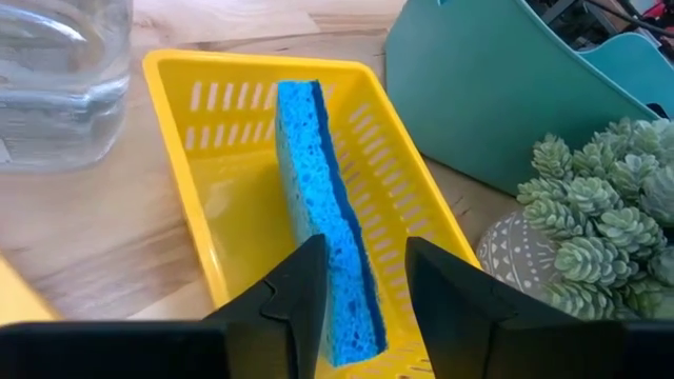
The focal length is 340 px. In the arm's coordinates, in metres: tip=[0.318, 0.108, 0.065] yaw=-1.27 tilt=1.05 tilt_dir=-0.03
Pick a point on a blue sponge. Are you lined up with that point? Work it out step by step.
Blue sponge: at (321, 211)
Where the gripper would land if lowered vertically: (364, 256)
Error right in the picture ≈ -0.015 m
Error up in the picture ≈ 0.014 m
Picture right, in the arm's axes = (cos(yaw), sin(yaw)) = (cos(-1.27), sin(-1.27)) = (0.296, -0.955)
Picture up, in the arm's axes = (-sin(yaw), cos(yaw)) = (0.955, 0.296)
Move = error right * picture right + error up * picture up = -0.015 * (0.296, -0.955) + 0.014 * (0.955, 0.296) = (0.009, 0.018) m
Target = tip + move = (0.318, 0.108) + (0.009, 0.018) = (0.327, 0.126) m
Distance to move = sqrt(0.009^2 + 0.018^2) = 0.02012 m
Lined up (within 0.02 m)? 0.02012 >= 0.02, so no
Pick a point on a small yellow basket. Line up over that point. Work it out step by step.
Small yellow basket: at (212, 87)
Where the gripper would land if lowered vertically: (364, 256)
Error right in the picture ≈ -0.060 m
Error up in the picture ≈ 0.072 m
Picture right, in the arm's axes = (cos(yaw), sin(yaw)) = (cos(-1.27), sin(-1.27)) = (0.296, -0.955)
Picture up, in the arm's axes = (-sin(yaw), cos(yaw)) = (0.955, 0.296)
Move = error right * picture right + error up * picture up = -0.060 * (0.296, -0.955) + 0.072 * (0.955, 0.296) = (0.051, 0.079) m
Target = tip + move = (0.318, 0.108) + (0.051, 0.079) = (0.369, 0.187) m
Distance to move = sqrt(0.051^2 + 0.079^2) = 0.094 m
Lined up before moving (within 0.02 m)? 0.094 >= 0.02, so no
